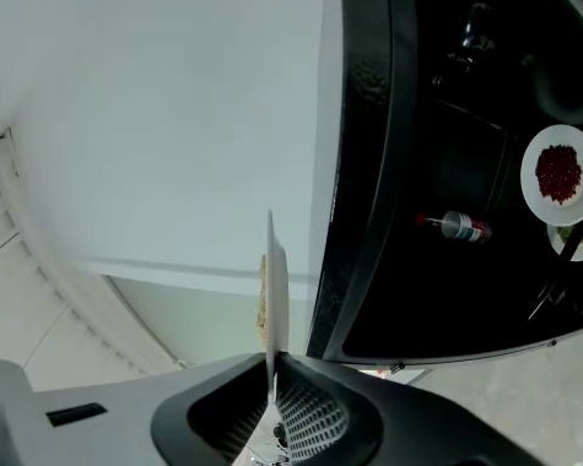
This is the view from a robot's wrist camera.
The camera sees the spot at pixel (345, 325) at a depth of 13.1 centimetres.
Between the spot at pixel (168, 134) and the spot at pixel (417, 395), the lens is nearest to the spot at pixel (417, 395).
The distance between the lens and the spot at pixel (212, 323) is 105.1 centimetres.
